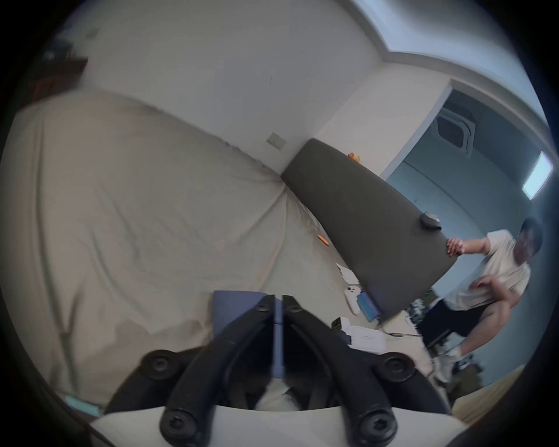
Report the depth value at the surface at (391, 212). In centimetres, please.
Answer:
74.6
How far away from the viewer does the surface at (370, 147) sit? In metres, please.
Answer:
1.000
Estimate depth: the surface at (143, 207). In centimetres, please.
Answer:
28.5
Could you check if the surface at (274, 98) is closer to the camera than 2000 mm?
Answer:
yes
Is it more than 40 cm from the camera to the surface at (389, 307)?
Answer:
yes
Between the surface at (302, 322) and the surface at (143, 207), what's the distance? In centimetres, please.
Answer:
38.8
